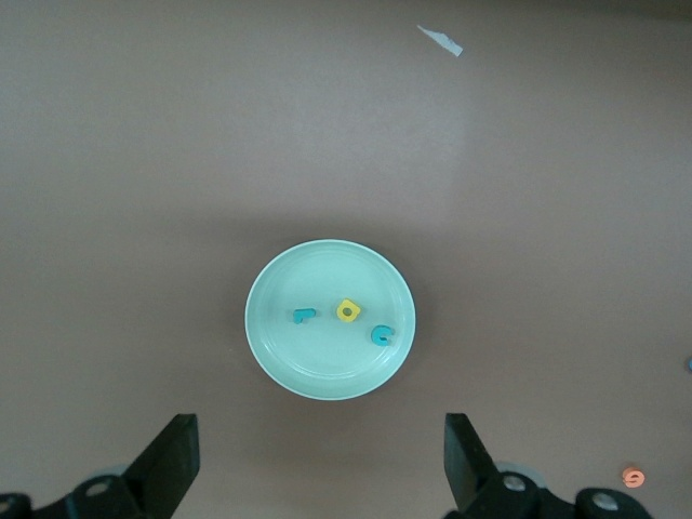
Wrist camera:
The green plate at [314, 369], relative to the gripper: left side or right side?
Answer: Left
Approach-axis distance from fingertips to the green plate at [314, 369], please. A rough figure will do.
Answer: Approximately 35 centimeters
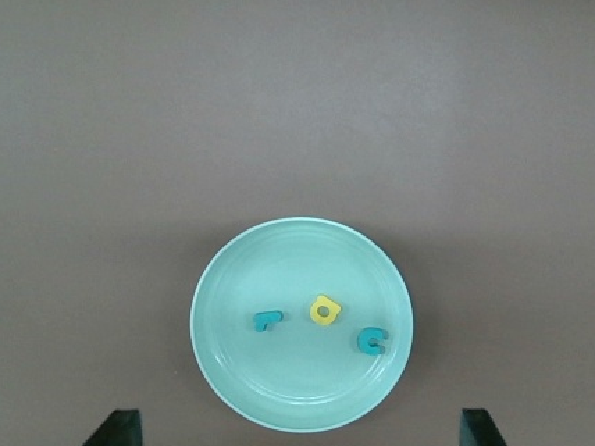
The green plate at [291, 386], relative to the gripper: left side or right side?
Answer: Left
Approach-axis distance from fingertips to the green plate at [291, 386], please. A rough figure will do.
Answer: Approximately 33 centimeters
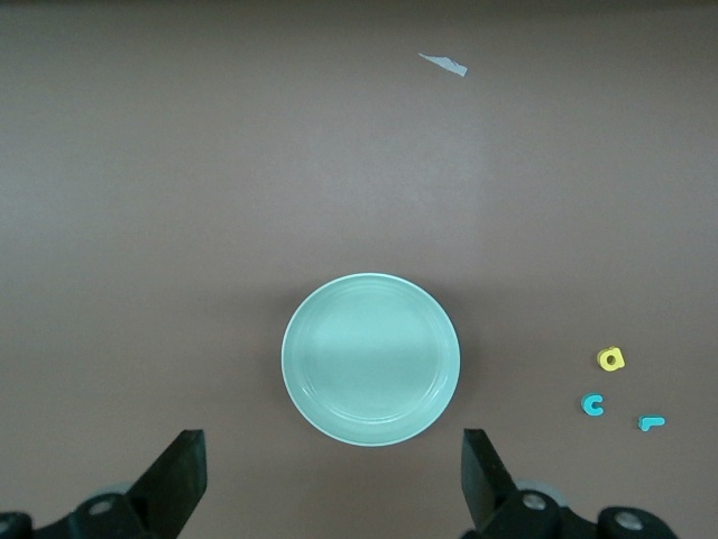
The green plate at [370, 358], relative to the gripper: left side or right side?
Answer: Right
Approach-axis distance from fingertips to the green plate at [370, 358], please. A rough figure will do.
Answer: Approximately 33 centimeters
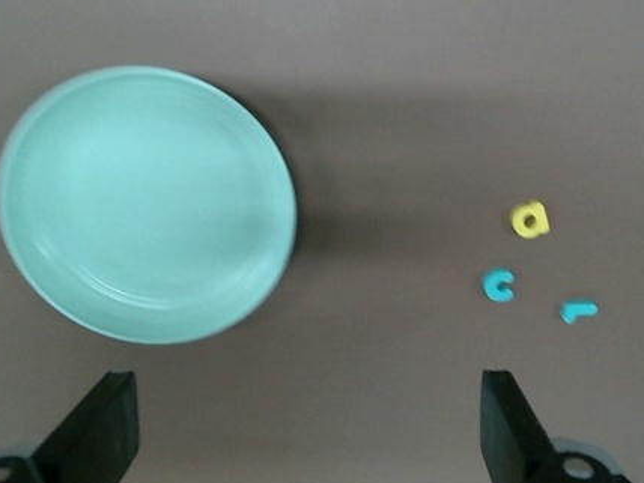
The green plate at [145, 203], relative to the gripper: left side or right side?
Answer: Left
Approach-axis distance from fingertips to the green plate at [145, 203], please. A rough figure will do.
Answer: Approximately 25 centimeters
